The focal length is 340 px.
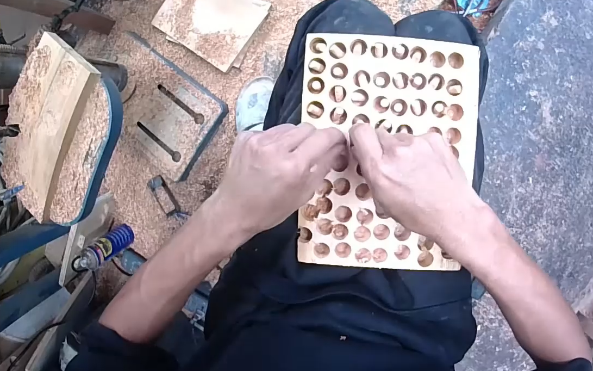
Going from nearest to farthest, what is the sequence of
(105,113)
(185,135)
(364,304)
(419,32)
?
(419,32), (364,304), (105,113), (185,135)

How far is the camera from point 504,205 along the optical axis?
0.731 metres

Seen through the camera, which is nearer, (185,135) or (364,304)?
(364,304)

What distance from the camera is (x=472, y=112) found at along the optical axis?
0.942 feet

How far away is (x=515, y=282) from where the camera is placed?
23.9 centimetres

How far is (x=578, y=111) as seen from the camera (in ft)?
2.139

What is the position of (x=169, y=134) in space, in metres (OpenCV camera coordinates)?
(-0.319, -0.125, 0.784)

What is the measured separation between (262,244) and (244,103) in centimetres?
47.2

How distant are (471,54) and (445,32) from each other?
0.137 ft

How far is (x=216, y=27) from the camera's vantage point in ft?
2.387

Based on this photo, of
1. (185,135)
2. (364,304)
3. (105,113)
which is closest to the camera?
(364,304)

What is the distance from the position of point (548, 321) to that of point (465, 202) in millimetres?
155

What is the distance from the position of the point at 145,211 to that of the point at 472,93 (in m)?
0.849

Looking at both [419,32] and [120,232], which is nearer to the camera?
[419,32]

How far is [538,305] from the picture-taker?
0.773 feet

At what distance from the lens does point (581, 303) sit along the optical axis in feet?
2.368

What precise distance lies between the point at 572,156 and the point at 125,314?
39.83 inches

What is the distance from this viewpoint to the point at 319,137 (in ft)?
0.898

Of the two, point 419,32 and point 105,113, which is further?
point 105,113

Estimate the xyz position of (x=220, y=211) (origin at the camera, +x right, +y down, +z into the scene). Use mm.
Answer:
(-66, 22, 287)

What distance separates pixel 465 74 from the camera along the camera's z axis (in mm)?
282

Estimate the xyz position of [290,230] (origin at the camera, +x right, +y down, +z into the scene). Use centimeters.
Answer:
(-0.7, 4.7, 34.9)

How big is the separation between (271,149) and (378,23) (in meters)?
0.198
